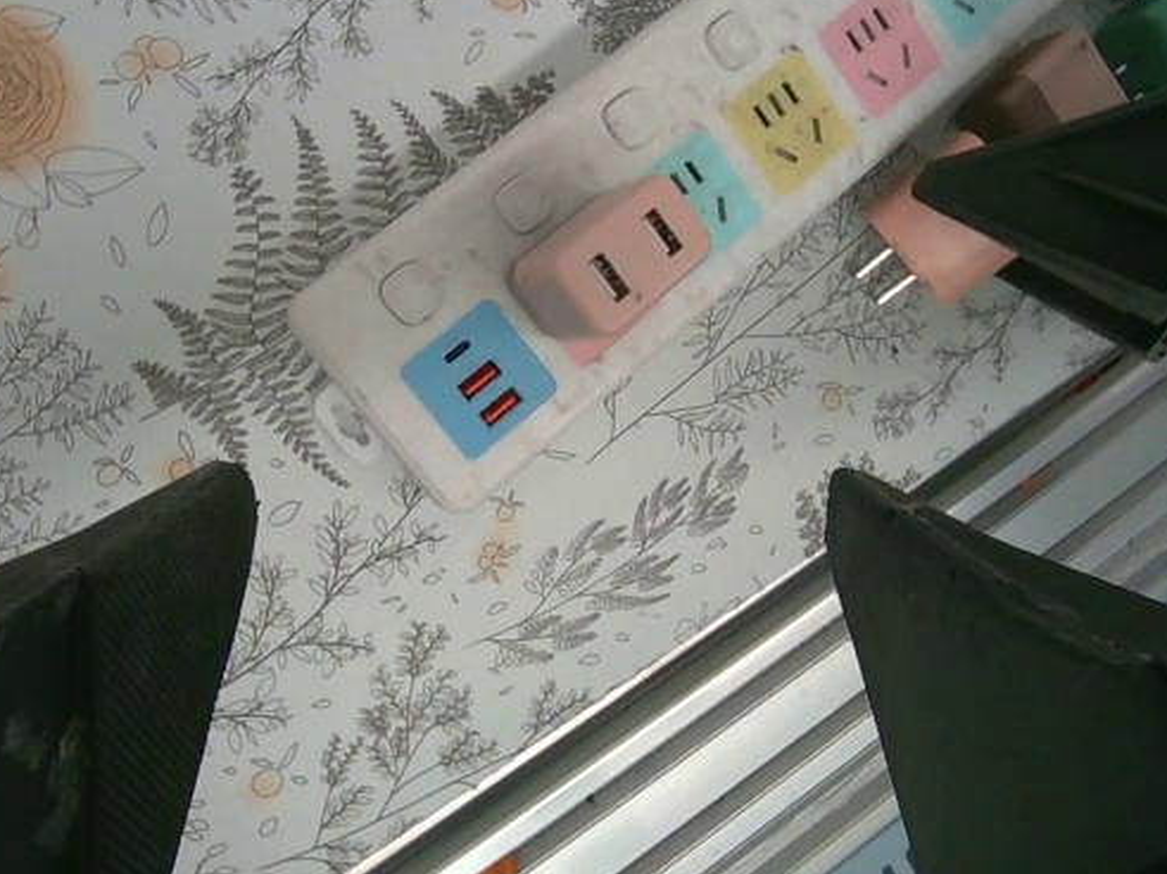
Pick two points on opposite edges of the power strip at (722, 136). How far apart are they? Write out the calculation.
Real span ≈ 7.6 cm
Opposite edges: (639, 39), (799, 227)
Span in the image = √((799 − 639)² + (227 − 39)²) = 247 px
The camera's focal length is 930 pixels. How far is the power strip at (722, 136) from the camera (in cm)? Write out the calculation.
Depth = focal length × real span / span in the image = 930 × 7.6 / 247 = 28.6 cm
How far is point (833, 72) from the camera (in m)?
0.292
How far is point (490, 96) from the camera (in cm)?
29.5
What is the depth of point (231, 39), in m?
0.274
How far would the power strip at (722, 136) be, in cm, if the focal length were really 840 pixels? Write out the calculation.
Depth = focal length × real span / span in the image = 840 × 7.6 / 247 = 25.8 cm
